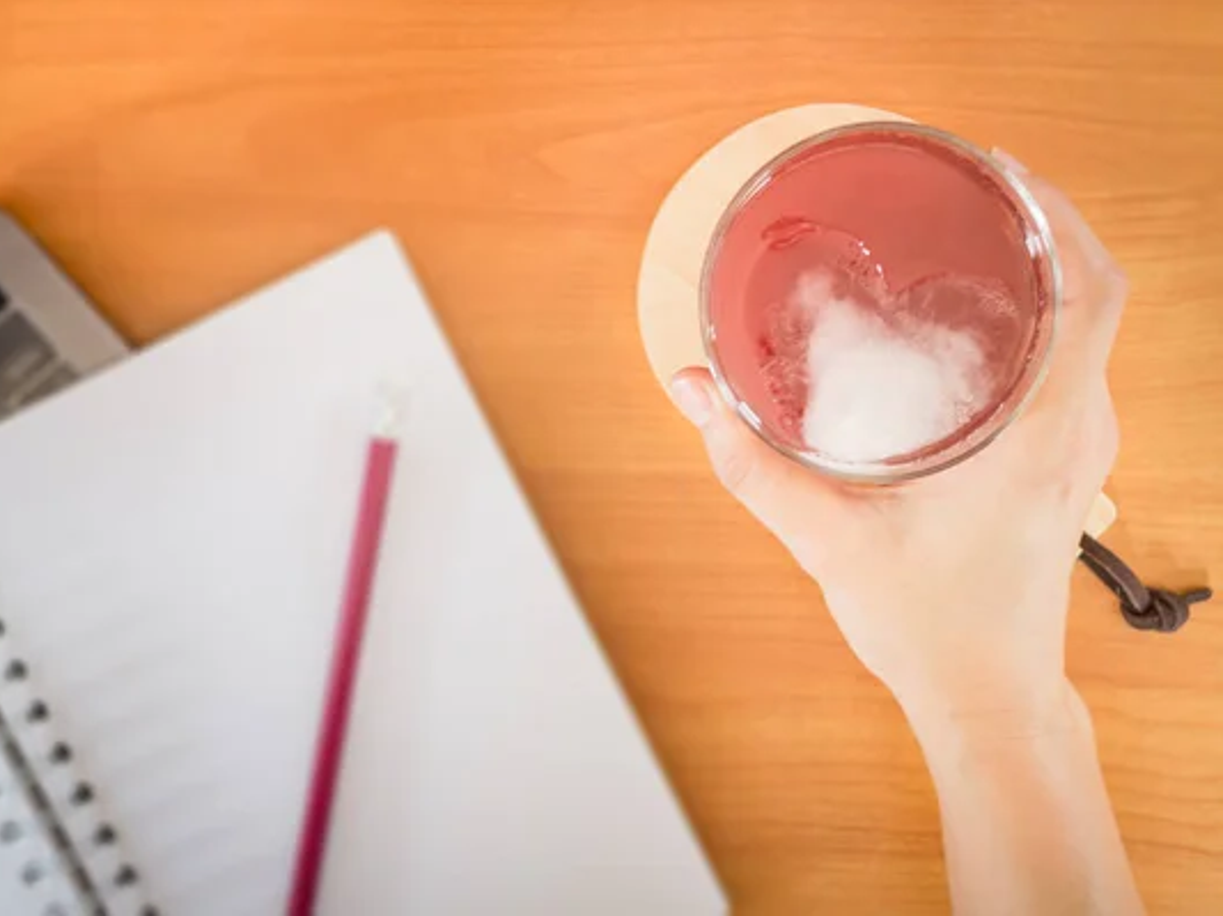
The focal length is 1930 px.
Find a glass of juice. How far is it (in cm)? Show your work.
Position in the image: (879, 301)
Endpoints: (751, 425), (1013, 173)
Apparent span = sqrt((1013 - 751)**2 + (425 - 173)**2) = 364 px
Real span ~ 8.6 cm
Distance from the camera = focal length * real span / apparent span = 1930 * 8.6 / 364 = 45.6 cm
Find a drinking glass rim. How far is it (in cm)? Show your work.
Position in the image: (1033, 359)
Endpoints: (845, 478), (941, 129)
Apparent span = sqrt((941 - 845)**2 + (478 - 129)**2) = 362 px
Real span ~ 8.6 cm
Distance from the camera = focal length * real span / apparent span = 1930 * 8.6 / 362 = 45.9 cm
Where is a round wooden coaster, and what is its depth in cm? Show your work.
Position in the image: (698, 223)
Endpoints: (680, 177), (1088, 531)
Apparent span = sqrt((1088 - 680)**2 + (531 - 177)**2) = 540 px
Real span ~ 13.9 cm
Distance from the camera = focal length * real span / apparent span = 1930 * 13.9 / 540 = 49.7 cm
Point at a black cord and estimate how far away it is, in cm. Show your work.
Position in the image: (1136, 593)
Endpoints: (1081, 554), (1187, 620)
Apparent span = sqrt((1187 - 1081)**2 + (620 - 554)**2) = 125 px
Real span ~ 3.1 cm
Distance from the camera = focal length * real span / apparent span = 1930 * 3.1 / 125 = 47.9 cm
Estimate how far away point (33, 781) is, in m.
0.500
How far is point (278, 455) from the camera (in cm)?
50.1
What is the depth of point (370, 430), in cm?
50.1
